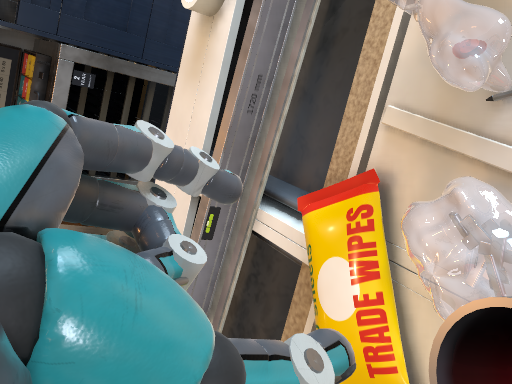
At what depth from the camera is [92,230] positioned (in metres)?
2.877

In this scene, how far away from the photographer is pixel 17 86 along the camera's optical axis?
2.445m

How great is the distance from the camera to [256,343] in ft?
0.260

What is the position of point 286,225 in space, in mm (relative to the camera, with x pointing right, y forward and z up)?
(43, 681, -47)

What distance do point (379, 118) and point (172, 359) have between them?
21.82 inches

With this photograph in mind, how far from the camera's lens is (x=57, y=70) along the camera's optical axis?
6.475 ft

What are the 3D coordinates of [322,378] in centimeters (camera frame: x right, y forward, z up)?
(1.2, 8.5, -3.2)

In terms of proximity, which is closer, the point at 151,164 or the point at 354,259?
the point at 151,164

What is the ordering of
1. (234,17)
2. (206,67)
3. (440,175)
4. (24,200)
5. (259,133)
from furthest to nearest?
1. (206,67)
2. (234,17)
3. (259,133)
4. (440,175)
5. (24,200)

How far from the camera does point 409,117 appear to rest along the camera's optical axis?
0.524 metres

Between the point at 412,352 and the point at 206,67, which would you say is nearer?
the point at 412,352

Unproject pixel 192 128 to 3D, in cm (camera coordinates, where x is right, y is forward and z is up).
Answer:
(-12.2, 93.4, 12.2)

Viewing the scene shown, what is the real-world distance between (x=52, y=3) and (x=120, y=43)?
298 mm

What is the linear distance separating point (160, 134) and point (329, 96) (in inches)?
29.17

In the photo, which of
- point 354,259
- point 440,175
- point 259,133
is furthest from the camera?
point 259,133

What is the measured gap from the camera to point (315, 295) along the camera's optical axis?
0.576 metres

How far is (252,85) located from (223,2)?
0.264 metres

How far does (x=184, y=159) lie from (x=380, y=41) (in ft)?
1.697

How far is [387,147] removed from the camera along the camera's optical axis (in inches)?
21.70

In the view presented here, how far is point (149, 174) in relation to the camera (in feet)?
0.371

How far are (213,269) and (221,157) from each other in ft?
0.619

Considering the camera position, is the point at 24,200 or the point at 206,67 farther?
the point at 206,67

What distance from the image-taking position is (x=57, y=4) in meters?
1.903
